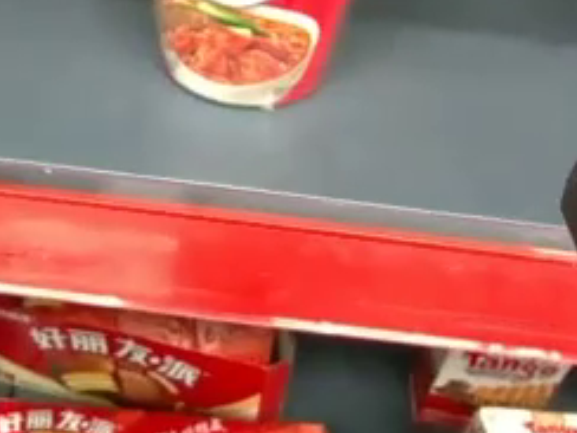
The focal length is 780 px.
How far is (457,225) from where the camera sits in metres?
0.28

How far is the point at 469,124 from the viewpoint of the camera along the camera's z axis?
1.057 feet

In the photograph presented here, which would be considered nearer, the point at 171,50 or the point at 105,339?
the point at 171,50

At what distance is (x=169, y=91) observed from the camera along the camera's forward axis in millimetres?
310

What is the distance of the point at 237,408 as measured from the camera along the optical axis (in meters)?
0.62

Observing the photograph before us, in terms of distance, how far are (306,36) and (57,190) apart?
0.11m

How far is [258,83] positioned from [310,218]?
5.9 centimetres

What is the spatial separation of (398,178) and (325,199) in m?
0.03

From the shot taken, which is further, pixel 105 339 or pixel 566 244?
pixel 105 339

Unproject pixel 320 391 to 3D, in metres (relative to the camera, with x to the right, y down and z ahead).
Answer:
(0.025, 0.155, 0.697)

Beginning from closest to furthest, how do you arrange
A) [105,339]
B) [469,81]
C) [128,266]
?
1. [128,266]
2. [469,81]
3. [105,339]

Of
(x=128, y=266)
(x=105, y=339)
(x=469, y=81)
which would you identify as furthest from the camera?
(x=105, y=339)

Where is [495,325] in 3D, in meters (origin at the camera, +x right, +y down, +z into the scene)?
(0.073, 0.039, 0.289)

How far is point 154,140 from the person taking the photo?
0.29 meters

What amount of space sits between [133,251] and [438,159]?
12.1 cm

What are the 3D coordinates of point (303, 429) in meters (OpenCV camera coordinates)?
(0.008, 0.149, 0.552)

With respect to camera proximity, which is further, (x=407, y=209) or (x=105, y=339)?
(x=105, y=339)

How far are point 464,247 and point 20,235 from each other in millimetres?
157

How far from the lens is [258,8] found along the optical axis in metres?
0.27

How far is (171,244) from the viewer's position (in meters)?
0.27

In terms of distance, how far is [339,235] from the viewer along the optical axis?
27.4 centimetres

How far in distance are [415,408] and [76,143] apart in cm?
49.9

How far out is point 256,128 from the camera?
30.1 cm
